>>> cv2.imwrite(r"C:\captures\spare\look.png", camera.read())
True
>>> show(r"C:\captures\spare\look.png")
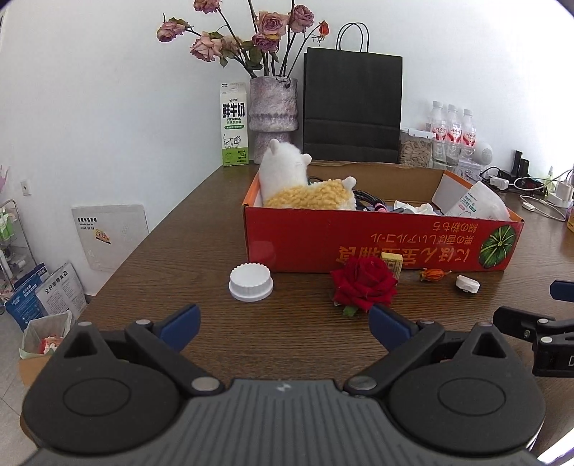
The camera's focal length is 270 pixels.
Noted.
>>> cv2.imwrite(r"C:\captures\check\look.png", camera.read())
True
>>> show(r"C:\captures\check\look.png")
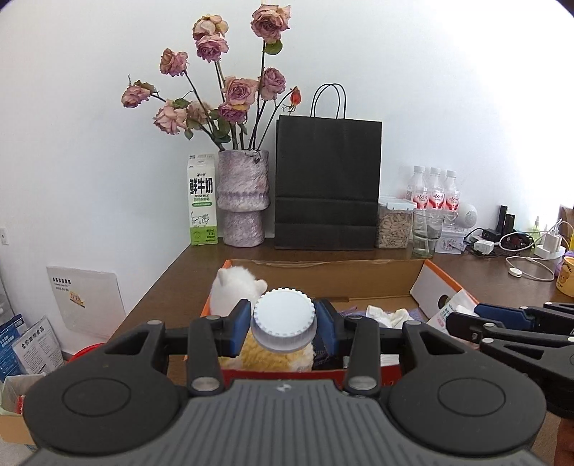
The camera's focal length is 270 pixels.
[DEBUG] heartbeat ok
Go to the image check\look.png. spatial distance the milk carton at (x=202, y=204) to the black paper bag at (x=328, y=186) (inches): 12.5
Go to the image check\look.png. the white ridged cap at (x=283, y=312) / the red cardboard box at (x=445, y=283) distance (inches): 12.5
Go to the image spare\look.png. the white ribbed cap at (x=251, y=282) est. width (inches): 1.6
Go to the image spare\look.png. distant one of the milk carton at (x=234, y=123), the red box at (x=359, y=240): milk carton
